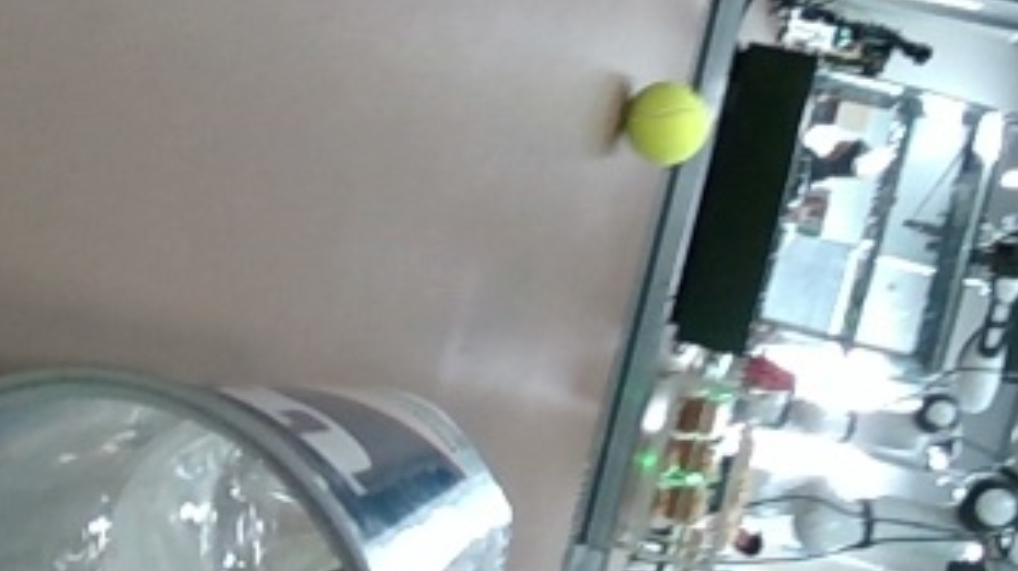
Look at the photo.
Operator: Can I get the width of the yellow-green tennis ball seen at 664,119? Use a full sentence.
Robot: The width across the yellow-green tennis ball seen at 664,119 works out to 0.065m.
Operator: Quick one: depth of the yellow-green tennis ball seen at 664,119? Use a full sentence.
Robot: The range from the camera to the yellow-green tennis ball seen at 664,119 is 1.011m.
